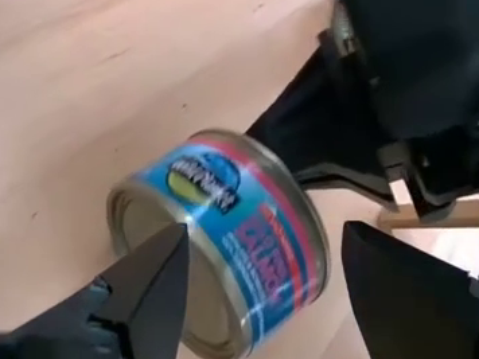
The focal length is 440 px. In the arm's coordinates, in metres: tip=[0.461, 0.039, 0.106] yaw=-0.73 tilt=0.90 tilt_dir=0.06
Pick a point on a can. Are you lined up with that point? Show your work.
Can: pixel (221, 187)
Where the gripper would land if it went straight down: (74, 258)
Offset right in the image ~ 0.009 m
Offset up in the image ~ 0.020 m
Image right, in the arm's axes = (cos(yaw), sin(yaw)) = (cos(-0.73), sin(-0.73)) = (0.745, -0.667)
Image up, in the arm's axes = (-sin(yaw), cos(yaw)) = (0.667, 0.745)
Move = offset right * image right + offset up * image up = 0.009 * (0.745, -0.667) + 0.020 * (0.667, 0.745) = (0.020, 0.009) m
New position = tip + move = (0.461, 0.039) + (0.020, 0.009) = (0.481, 0.048) m
Distance to move = sqrt(0.020**2 + 0.009**2) = 0.022 m
Lined up (within 0.02 m)? 0.022 >= 0.02, so no
